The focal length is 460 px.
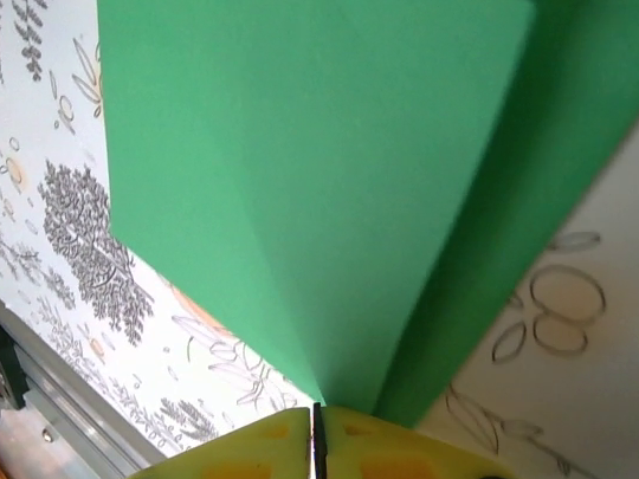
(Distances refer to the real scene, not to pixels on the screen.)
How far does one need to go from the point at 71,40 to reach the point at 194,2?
1.83 inches

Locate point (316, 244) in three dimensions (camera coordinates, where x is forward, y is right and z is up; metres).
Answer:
(0.079, -0.001, -0.001)

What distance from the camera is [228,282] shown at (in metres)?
0.10

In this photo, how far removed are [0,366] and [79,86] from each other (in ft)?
0.80

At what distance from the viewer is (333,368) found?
8.8 cm

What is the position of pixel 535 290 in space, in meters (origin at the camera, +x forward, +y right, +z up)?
(0.062, 0.029, -0.007)

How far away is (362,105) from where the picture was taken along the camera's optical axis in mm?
64

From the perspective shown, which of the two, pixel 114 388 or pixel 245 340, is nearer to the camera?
pixel 245 340

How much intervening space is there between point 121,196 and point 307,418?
0.07 metres

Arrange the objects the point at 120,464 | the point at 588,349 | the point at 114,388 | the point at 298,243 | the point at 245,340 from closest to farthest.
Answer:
the point at 588,349, the point at 298,243, the point at 245,340, the point at 114,388, the point at 120,464

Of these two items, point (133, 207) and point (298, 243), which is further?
point (133, 207)

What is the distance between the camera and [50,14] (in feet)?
0.35

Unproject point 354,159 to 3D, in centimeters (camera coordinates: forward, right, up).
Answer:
(6.8, 0.5, 1.2)

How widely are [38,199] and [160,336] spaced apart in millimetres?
66

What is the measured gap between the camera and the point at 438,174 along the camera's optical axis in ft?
0.20

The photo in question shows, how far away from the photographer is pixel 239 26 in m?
0.07

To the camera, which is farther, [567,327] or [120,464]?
[120,464]

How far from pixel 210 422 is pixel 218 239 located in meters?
0.07

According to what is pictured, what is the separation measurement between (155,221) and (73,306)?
0.09 metres

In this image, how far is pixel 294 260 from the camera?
0.08 meters

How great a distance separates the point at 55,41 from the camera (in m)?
0.11

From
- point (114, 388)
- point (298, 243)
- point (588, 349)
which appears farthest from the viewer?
point (114, 388)

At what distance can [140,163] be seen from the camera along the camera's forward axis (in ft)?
0.35
